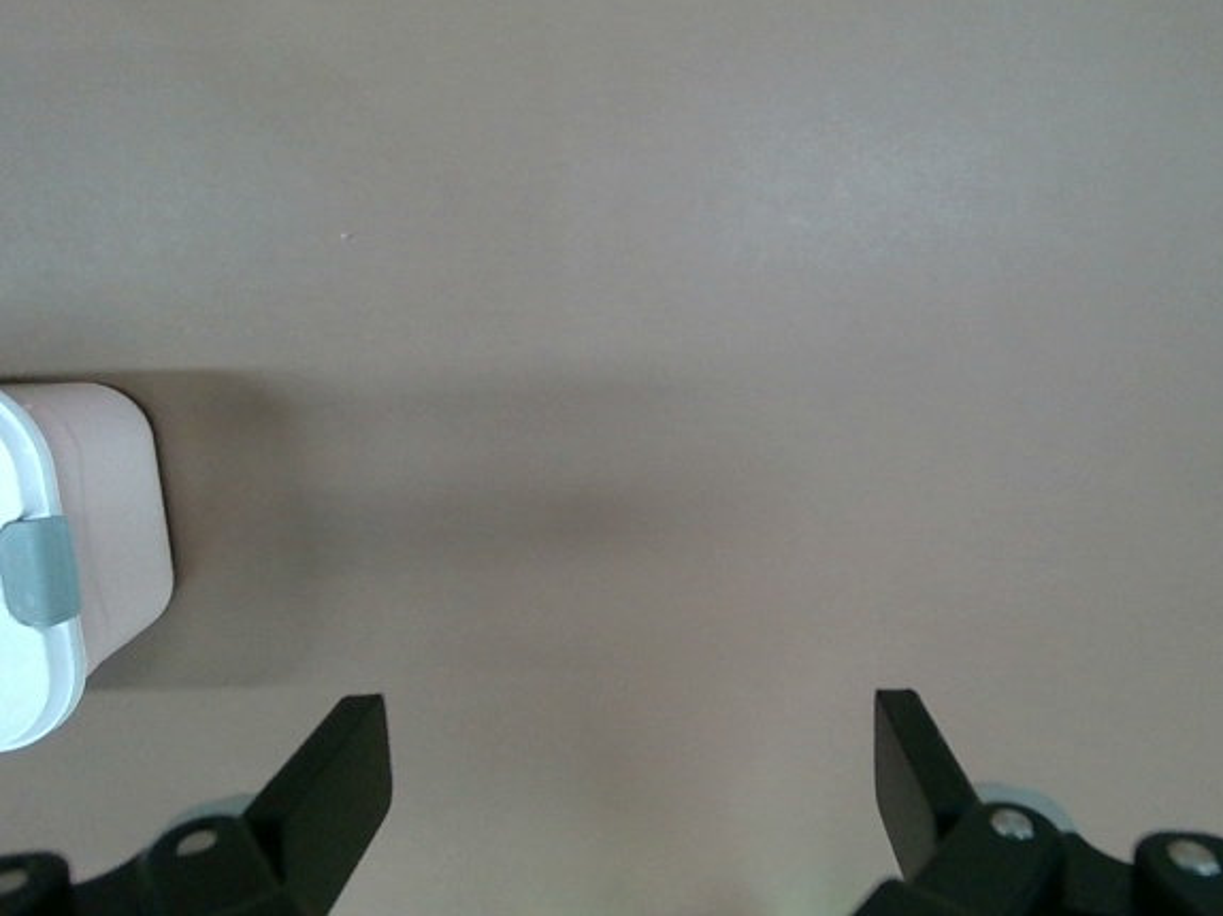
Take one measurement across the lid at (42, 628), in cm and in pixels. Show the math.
Actual size ≈ 18.5 cm
Opposite edges: (42, 439), (42, 735)
Size in pixels = 735 − 439 = 296 px
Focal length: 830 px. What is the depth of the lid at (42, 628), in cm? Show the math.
Depth = focal length × actual size / size in pixels = 830 × 18.5 / 296 = 51.9 cm
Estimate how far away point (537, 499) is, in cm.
62.3
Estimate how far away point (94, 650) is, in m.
0.54
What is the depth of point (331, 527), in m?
0.63
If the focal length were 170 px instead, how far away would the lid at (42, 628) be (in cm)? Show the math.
Depth = focal length × actual size / size in pixels = 170 × 18.5 / 296 = 10.6 cm
